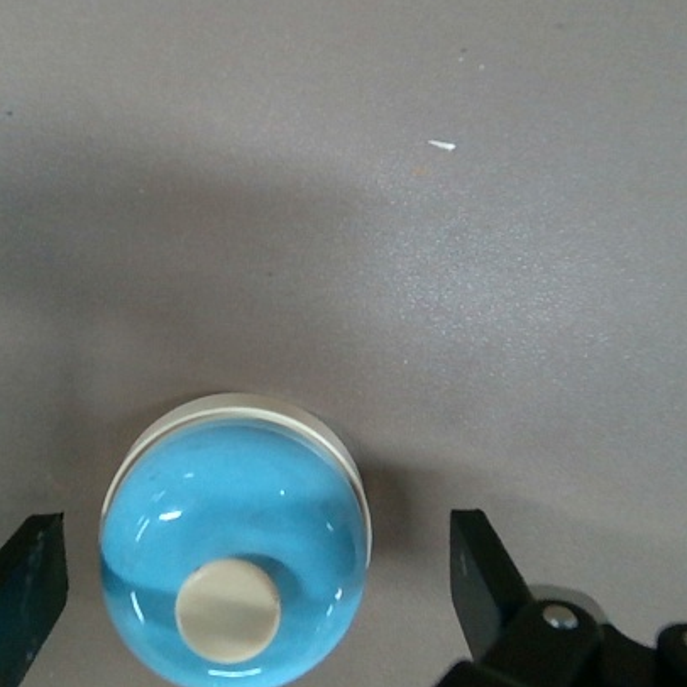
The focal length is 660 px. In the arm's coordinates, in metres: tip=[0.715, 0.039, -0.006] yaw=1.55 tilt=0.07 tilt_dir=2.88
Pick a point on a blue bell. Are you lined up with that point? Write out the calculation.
Blue bell: at (237, 537)
Where the gripper would land: (256, 523)
Gap right in the image ≈ -0.001 m
Gap up in the image ≈ 0.012 m (measured parallel to the ground, though from here the point appears below the landing spot)
Image right, in the arm's axes = (cos(yaw), sin(yaw)) = (cos(1.55), sin(1.55)) = (0.021, 1.000)
Image up, in the arm's axes = (-sin(yaw), cos(yaw)) = (-1.000, 0.021)
Move = gap right × image right + gap up × image up = -0.001 × (0.021, 1.000) + 0.012 × (-1.000, 0.021) = (-0.012, -0.001) m
New position = tip + move = (0.715, 0.039) + (-0.012, -0.001) = (0.703, 0.038) m
Length of the move = √((-0.012)² + (-0.001)²) = 0.012 m
Lined up (within 0.02 m)? 0.012 < 0.02, so yes
